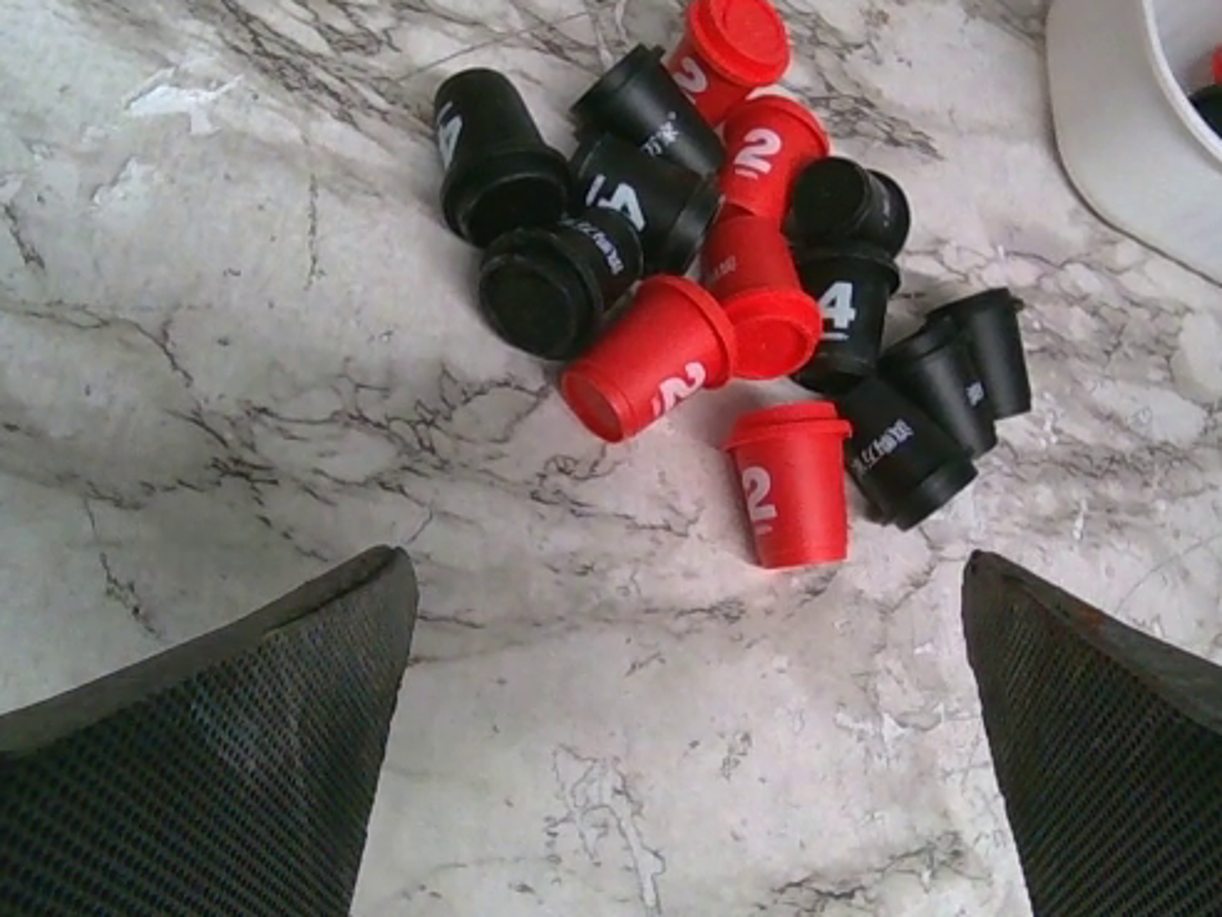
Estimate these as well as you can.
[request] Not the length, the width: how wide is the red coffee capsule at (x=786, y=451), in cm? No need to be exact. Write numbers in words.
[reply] Three centimetres
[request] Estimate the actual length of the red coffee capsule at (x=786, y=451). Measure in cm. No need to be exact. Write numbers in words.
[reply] Four centimetres
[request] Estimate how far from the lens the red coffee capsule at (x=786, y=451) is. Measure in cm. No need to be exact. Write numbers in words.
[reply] Twenty-six centimetres
